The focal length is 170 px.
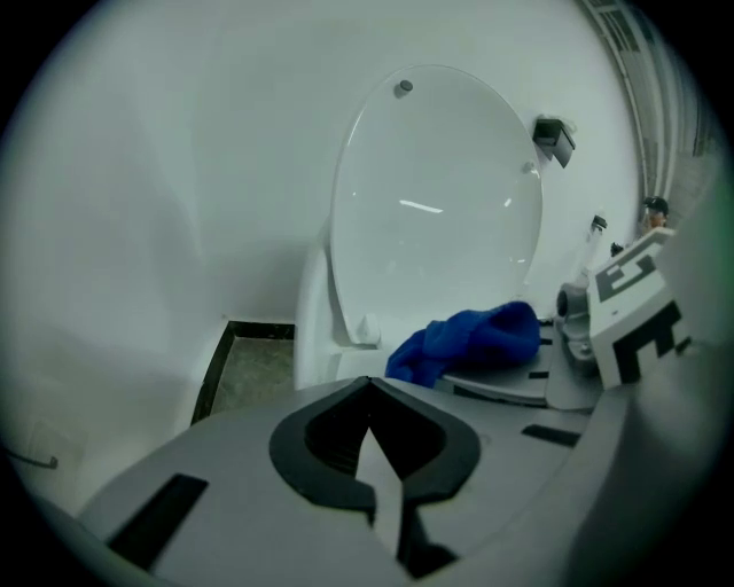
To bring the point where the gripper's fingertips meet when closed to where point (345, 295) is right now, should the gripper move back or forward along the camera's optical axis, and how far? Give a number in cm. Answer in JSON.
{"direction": "forward", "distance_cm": 9.6}

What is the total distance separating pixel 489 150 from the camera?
0.18 meters

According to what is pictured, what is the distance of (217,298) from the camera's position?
0.50 metres

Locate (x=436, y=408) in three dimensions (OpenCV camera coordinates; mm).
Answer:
(30, 51, 65)

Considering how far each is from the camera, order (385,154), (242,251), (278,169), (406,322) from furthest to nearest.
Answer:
(242,251), (278,169), (406,322), (385,154)

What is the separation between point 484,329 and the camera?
9.4 cm

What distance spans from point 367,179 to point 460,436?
8.12 inches

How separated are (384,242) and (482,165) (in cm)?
19.2

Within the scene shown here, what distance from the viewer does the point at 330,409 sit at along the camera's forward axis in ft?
0.22

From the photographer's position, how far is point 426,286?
240 millimetres

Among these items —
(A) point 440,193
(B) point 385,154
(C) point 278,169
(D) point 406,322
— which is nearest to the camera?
(B) point 385,154

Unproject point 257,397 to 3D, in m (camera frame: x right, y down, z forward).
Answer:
(-0.362, 0.345, 0.463)

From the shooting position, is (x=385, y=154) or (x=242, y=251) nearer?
(x=385, y=154)

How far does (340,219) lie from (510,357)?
182mm

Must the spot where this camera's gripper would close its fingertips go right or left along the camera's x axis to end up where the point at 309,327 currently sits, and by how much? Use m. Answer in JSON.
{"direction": "left", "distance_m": 0.069}

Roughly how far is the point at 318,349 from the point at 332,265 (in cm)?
9.4

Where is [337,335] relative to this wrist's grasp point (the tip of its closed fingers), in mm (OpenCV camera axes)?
(-47, 2, 109)

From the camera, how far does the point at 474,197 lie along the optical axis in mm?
207

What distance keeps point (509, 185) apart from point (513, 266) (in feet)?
0.47

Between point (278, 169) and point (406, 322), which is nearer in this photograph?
point (406, 322)

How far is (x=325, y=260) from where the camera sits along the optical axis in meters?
0.18

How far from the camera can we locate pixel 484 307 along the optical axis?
11.40 inches

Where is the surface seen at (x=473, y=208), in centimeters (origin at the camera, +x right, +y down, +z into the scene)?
(15.2, -12.2, 21.2)

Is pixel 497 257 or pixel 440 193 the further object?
pixel 497 257

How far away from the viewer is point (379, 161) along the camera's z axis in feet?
0.51

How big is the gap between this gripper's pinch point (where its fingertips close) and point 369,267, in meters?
0.13

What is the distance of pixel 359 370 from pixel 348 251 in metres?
0.13
